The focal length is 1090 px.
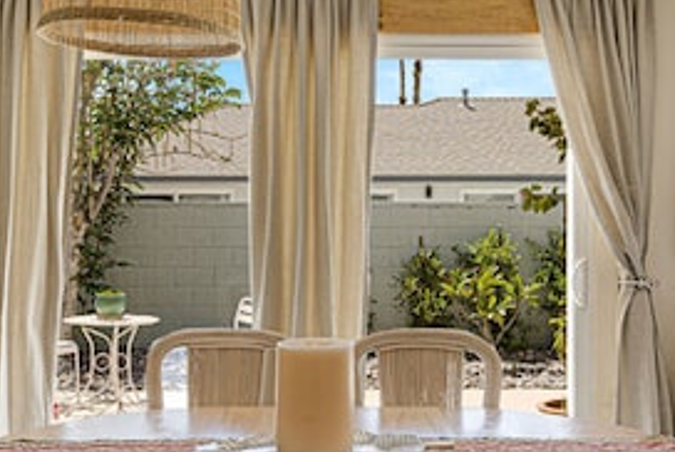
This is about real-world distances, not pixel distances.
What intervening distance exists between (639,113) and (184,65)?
1866 mm

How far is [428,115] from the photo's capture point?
15.1ft

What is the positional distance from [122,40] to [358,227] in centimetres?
187

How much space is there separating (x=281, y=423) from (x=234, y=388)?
38.0 inches

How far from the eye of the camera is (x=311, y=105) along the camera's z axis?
14.3 feet

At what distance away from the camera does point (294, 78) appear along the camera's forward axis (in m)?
4.35

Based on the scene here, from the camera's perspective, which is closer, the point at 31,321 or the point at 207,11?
the point at 207,11

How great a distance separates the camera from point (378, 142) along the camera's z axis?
464 centimetres

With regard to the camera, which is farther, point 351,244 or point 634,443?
point 351,244

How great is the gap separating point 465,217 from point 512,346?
61cm

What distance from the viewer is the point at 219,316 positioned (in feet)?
14.9

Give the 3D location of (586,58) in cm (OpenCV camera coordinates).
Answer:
(100, -67, 440)

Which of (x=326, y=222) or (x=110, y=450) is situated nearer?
(x=110, y=450)

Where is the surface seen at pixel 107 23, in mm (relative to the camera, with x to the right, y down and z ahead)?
(-528, -464, 2507)

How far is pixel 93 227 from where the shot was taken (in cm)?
457

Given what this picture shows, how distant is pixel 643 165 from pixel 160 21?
2.71 m

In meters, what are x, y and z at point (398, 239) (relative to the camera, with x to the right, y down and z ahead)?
(0.26, 0.06, 4.62)

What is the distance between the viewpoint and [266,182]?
171 inches

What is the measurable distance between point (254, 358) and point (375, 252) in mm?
1481

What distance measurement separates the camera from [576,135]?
4.38 metres

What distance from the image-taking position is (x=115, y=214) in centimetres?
459
